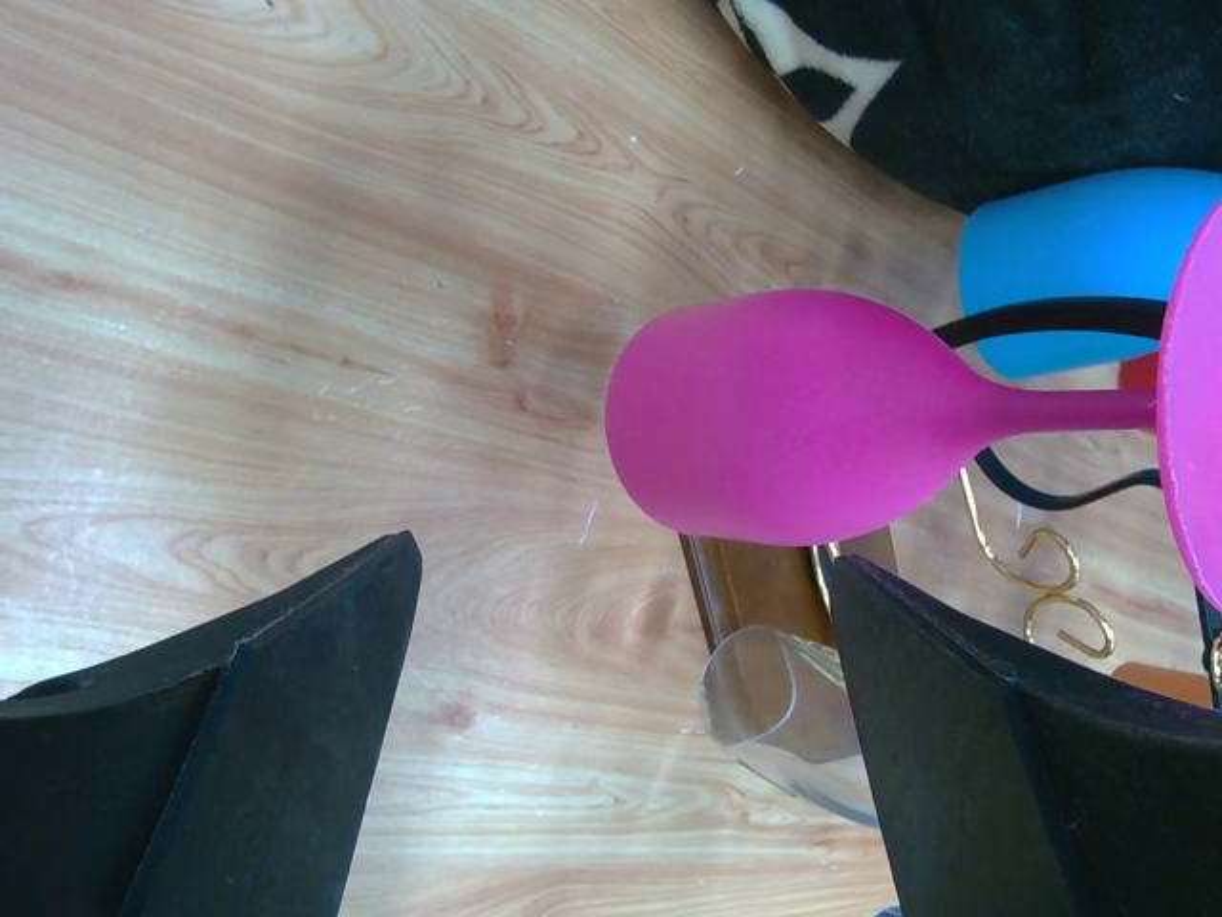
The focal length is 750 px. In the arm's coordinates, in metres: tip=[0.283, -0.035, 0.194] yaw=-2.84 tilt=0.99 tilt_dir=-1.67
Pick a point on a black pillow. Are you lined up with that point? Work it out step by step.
Black pillow: pixel (978, 100)
Where the gripper would land if lowered vertically: (399, 507)
Offset right in the picture: about 0.196 m
Offset up in the picture: about 0.171 m
Picture right, in the arm's axes = (cos(yaw), sin(yaw)) = (cos(-2.84), sin(-2.84)) = (-0.955, -0.297)
Picture up, in the arm's axes = (-sin(yaw), cos(yaw)) = (0.297, -0.955)
Move = offset right * picture right + offset up * picture up = 0.196 * (-0.955, -0.297) + 0.171 * (0.297, -0.955) = (-0.136, -0.222) m
Target = tip + move = (0.283, -0.035) + (-0.136, -0.222) = (0.147, -0.257) m
Length of the move = sqrt((-0.136)^2 + (-0.222)^2) = 0.260 m
Lined up (within 0.02 m)? 0.260 >= 0.02, so no
